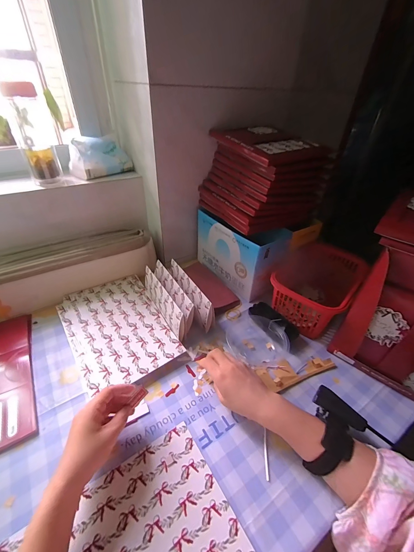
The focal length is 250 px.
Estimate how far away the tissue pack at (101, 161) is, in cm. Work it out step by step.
Edges: (68, 164), (133, 164)
True size ≈ 15.7 cm
Size in pixels = 133 − 68 = 65 px
Depth = focal length × true size / size in pixels = 250 × 15.7 / 65 = 60.4 cm
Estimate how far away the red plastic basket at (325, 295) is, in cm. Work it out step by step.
Edges: (349, 252), (285, 317)
True size ≈ 21.3 cm
Size in pixels = √((349 − 285)² + (317 − 252)²) = 91 px
Depth = focal length × true size / size in pixels = 250 × 21.3 / 91 = 58.5 cm
